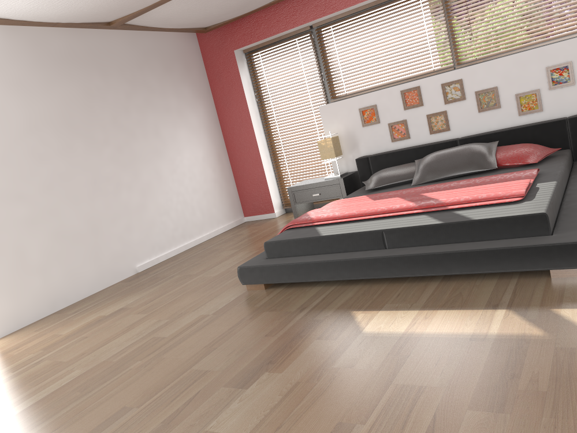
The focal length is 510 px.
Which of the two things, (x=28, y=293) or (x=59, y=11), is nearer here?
(x=59, y=11)

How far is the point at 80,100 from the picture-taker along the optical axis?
193 inches

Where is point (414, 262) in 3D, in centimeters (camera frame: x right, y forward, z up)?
(72, 293, -26)

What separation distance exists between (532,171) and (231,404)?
2.65 m

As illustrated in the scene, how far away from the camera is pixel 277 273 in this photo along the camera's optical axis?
347 centimetres

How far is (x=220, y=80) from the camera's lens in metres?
6.39

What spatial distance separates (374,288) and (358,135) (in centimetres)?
280

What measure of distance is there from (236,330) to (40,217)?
2.46 m

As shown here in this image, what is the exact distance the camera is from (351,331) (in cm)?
256

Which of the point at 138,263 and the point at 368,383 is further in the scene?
the point at 138,263

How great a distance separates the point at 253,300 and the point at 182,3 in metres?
2.84

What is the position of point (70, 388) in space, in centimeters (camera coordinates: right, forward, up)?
(-116, 273, -91)

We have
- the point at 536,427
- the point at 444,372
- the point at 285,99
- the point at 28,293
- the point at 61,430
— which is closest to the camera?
the point at 536,427

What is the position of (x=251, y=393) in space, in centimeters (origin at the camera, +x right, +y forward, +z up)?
(-16, 219, -75)

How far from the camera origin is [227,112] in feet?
21.2

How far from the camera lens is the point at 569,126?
171 inches

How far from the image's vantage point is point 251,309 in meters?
3.25

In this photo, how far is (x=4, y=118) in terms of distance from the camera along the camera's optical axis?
4283 millimetres

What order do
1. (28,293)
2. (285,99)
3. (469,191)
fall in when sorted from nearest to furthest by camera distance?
(469,191) → (28,293) → (285,99)

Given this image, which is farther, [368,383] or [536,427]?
[368,383]

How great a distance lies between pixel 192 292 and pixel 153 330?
69 centimetres

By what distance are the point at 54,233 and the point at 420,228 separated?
3.23 m

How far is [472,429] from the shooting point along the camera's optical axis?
5.28 ft
